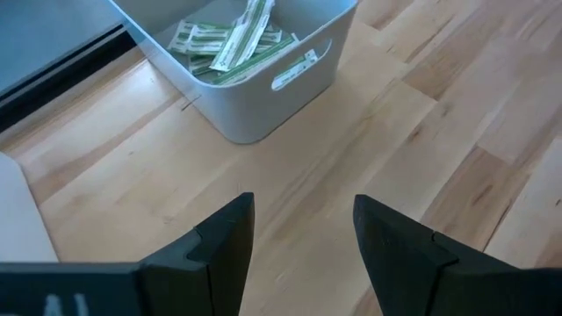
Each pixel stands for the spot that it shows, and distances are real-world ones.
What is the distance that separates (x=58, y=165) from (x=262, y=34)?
0.701 ft

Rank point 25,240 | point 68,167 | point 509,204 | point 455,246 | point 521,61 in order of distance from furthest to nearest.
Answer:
point 521,61, point 68,167, point 509,204, point 25,240, point 455,246

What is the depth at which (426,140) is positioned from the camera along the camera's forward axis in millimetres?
236

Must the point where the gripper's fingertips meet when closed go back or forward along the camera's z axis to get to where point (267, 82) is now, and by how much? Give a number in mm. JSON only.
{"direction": "forward", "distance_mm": 73}

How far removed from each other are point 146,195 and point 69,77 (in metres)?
0.16

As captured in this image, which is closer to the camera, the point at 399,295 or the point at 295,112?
the point at 399,295

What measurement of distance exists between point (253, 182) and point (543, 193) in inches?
8.62

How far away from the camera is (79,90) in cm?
28.1

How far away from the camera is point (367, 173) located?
0.23 meters

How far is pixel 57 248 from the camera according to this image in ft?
0.69

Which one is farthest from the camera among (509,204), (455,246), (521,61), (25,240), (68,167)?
(521,61)

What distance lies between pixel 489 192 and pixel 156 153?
0.27 metres

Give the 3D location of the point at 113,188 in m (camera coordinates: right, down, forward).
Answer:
(-0.138, 0.022, 0.230)

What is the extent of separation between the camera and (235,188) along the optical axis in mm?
225

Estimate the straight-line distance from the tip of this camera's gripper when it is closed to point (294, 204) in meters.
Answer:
0.11

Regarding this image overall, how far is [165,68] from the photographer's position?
23.9cm

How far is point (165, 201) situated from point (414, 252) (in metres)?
0.20

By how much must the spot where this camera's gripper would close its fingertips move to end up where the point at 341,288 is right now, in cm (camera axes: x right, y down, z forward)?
(2.8, 6.6, 7.9)

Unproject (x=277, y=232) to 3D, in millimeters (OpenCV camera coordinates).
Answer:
(-4, 52, 208)

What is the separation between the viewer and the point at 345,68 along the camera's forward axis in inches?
10.93

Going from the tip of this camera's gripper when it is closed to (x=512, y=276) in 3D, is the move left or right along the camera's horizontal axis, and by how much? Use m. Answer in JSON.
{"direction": "right", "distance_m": 0.025}

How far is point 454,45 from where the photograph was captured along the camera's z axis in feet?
0.93

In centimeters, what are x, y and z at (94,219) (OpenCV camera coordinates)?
(-14.6, 4.6, 21.8)

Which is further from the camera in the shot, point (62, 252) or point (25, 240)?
point (62, 252)

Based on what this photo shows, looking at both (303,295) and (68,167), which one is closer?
(303,295)

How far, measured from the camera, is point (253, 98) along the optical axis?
18.7 cm

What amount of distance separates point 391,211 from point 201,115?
211 millimetres
